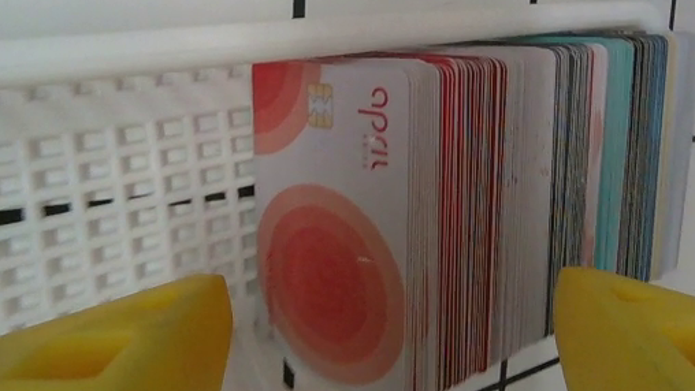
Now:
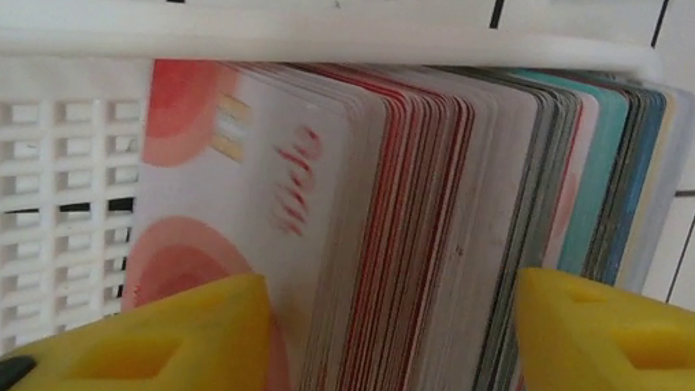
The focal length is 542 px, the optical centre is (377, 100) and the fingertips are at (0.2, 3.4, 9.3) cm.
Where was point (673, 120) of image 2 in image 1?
[677, 57]
